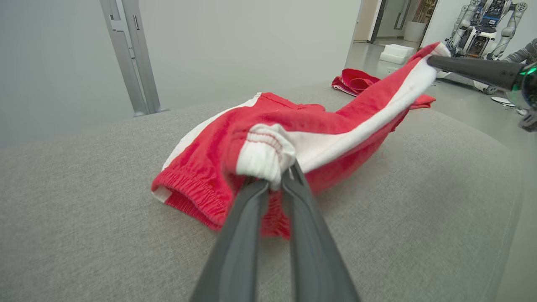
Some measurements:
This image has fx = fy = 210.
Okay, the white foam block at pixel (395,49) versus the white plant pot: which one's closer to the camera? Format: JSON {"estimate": "white foam block"}
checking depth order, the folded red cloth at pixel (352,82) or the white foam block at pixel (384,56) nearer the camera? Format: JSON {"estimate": "folded red cloth"}
